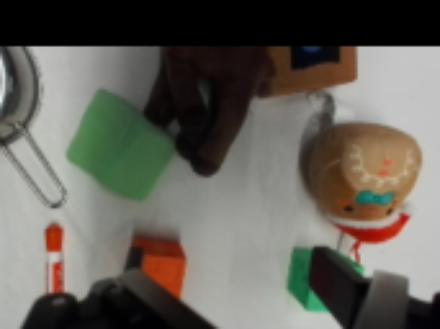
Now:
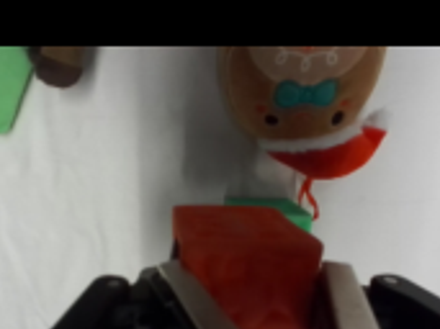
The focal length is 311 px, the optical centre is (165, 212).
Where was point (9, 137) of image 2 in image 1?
[142, 201]
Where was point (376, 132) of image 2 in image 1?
[405, 216]
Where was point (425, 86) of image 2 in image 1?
[424, 180]
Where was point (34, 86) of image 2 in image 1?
[168, 165]
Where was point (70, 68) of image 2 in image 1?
[216, 165]
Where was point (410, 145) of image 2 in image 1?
[413, 216]
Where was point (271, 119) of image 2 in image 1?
[348, 208]
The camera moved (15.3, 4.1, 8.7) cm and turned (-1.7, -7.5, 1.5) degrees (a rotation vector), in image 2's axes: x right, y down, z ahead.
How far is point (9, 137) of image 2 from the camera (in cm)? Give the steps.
In image 1: (142, 201)
Lens distortion: small
With the camera's turn undone = (142, 201) rotated by (1.7, 7.5, -1.5) degrees = (182, 192)
Disparity in x = 182 - 9 = 173 px
Pixels from centre = 182 - 165 = 17 px
Depth = (focal length · move right - pixels from centre · move ahead) / disparity = (311 · 15.3 - 17 · 8.7) / 173 = (4758.3 - 147.9) / 173 = 4610.4 / 173 = 26.6 cm
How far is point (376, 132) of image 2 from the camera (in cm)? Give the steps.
In image 1: (405, 216)
Lens distortion: small
With the camera's turn undone = (405, 216) rotated by (1.7, 7.5, -1.5) degrees = (478, 199)
Disparity in x = 478 - 376 = 102 px
Pixels from centre = 478 - 165 = 313 px
Depth = (focal length · move right - pixels from centre · move ahead) / disparity = (311 · 15.3 - 313 · 8.7) / 102 = (4758.3 - 2723.1) / 102 = 2035.2 / 102 = 20.0 cm
